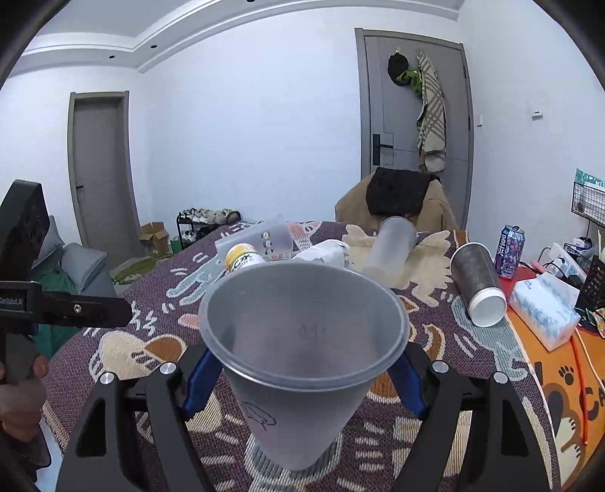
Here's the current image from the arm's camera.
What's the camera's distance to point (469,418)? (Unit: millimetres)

Close to 143 millimetres.

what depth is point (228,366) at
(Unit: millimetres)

I'd estimate 65 millimetres.

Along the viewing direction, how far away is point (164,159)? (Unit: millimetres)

Roughly 1997 millimetres from the viewpoint.

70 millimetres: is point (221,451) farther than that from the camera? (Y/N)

Y

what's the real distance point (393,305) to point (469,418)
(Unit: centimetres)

They're about 19.2 centimetres apart.

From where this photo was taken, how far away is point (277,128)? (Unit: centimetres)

It's about 164.0 centimetres away.

